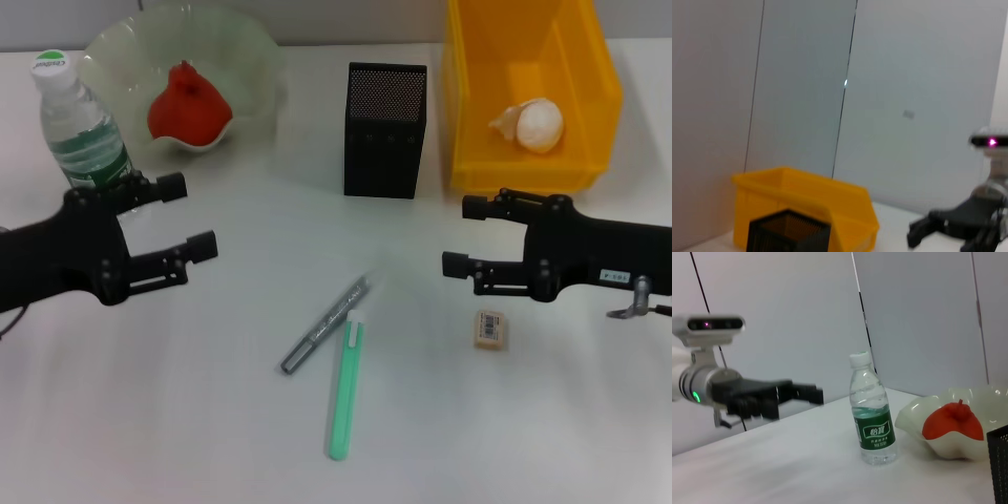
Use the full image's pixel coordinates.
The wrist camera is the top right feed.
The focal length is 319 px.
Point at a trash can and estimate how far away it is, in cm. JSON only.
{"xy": [802, 203], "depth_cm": 46.4}
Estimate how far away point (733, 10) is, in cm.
52.2
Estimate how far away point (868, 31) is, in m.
0.938
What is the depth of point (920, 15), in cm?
88.8
